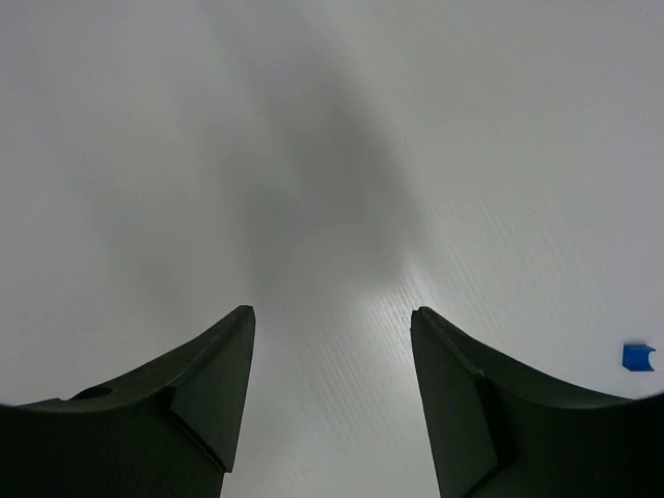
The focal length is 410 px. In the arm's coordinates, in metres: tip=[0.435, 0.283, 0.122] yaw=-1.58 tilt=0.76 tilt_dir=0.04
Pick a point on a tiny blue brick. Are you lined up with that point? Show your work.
Tiny blue brick: pixel (635, 353)
Going straight down, the gripper lands at: (342, 266)
Offset right in the image ≈ 0.203 m
Offset up in the image ≈ -0.059 m
Image right, in the arm's axes = (cos(yaw), sin(yaw)) = (cos(-1.58), sin(-1.58)) = (-0.009, -1.000)
Image up, in the arm's axes = (-sin(yaw), cos(yaw)) = (1.000, -0.009)
Move = offset right · image right + offset up · image up = 0.203 · (-0.009, -1.000) + (-0.059) · (1.000, -0.009) = (-0.061, -0.202) m
Goal = tip + move = (0.435, 0.283) + (-0.061, -0.202) = (0.374, 0.081) m
Length of the move = √((-0.061)² + (-0.202)²) = 0.211 m
Lined up (within 0.02 m)? 0.211 ≥ 0.02, so no
